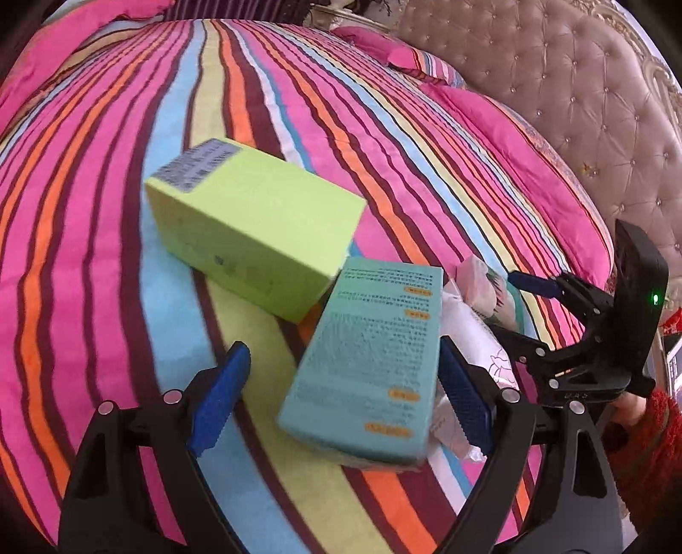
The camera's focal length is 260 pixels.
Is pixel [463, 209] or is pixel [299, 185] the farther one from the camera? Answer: Pixel [463, 209]
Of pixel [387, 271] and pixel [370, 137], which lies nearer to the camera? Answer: Pixel [387, 271]
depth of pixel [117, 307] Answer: 10.0 cm
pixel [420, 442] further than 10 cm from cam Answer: No
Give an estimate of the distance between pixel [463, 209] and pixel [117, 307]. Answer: 32.6 cm
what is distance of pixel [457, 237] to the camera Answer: 23.6 cm
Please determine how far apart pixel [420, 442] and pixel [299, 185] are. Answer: 10.7 cm
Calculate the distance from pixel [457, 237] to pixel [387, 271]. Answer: 15.2 cm
